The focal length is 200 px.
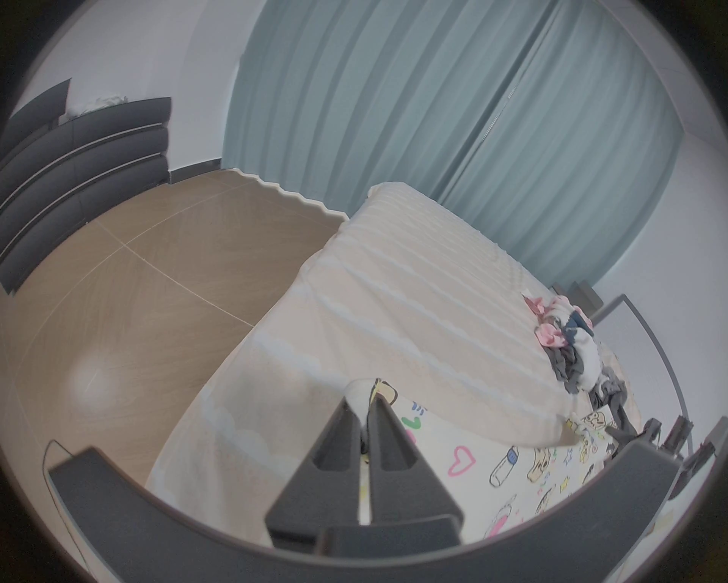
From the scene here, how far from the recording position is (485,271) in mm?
521

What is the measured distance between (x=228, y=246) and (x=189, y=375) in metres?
0.568

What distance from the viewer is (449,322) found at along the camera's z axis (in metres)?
0.279

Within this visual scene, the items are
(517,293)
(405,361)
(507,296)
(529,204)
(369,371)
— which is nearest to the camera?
(369,371)

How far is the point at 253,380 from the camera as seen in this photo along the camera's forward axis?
0.134 metres

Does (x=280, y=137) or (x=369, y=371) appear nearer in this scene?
(x=369, y=371)

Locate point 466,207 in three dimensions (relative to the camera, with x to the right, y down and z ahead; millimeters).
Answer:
(658, -535, 1109)

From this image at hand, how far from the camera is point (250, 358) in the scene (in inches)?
5.84

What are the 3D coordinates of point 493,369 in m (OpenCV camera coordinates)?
(0.192, 0.114, 0.247)

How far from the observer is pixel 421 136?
919mm

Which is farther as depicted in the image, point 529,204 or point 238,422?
point 529,204

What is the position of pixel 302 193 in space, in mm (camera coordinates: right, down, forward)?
(-446, -718, 1306)

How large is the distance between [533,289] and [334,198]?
1289mm

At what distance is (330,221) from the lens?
125.0cm

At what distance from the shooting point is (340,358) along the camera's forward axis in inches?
6.89

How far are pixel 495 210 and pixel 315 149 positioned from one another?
122.7 centimetres

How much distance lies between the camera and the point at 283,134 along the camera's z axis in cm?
103.6

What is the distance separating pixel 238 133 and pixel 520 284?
192.2 centimetres

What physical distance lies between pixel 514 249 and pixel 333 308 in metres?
1.518

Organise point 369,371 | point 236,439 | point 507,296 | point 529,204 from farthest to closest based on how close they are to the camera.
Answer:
point 529,204, point 507,296, point 369,371, point 236,439

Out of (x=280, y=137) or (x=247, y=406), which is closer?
(x=247, y=406)

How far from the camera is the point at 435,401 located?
17.9 cm

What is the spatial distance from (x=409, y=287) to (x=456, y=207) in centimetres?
111.6
